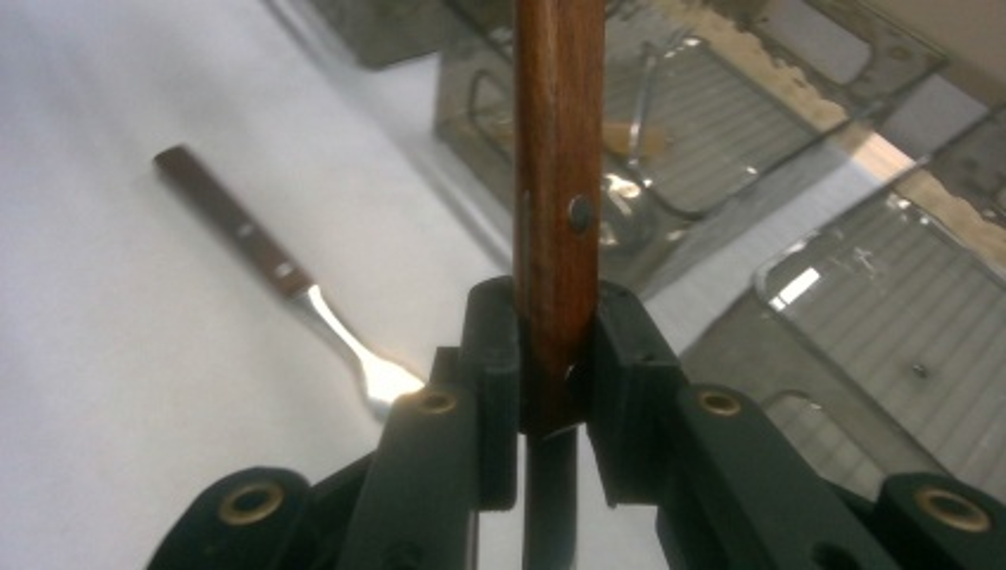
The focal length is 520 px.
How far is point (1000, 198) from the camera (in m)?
0.307
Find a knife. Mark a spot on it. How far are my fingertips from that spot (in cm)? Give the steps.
Where the fingertips would meet: at (543, 315), depth ≈ 11.2 cm
Knife: at (558, 214), depth ≈ 8.1 cm
Forward = object depth - fingertip depth = 8.1 - 11.2 = -3.1 cm
Right of the fingertips ≈ 0.0 cm
Down from the fingertips ≈ -1.8 cm
Distance = √(forward² + right² + down²) = √((-3.1)² + 0.0² + (-1.8)²) = 3.6 cm
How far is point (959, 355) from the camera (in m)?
0.277
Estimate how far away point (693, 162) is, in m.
0.319
